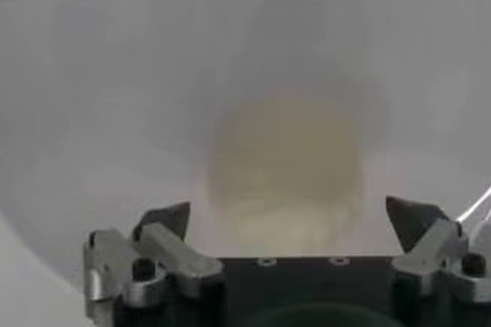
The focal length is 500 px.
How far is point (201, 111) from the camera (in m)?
0.25
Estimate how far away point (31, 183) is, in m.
0.22
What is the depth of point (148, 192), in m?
0.25
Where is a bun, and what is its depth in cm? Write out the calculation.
Location: (288, 161)
Opposite edges: (208, 179), (360, 172)
Size in the image = √((360 - 208)² + (179 - 172)²) = 152 px
True size ≈ 8.5 cm
Depth = focal length · true size / size in the image = 500 · 8.5 / 152 = 28.0 cm
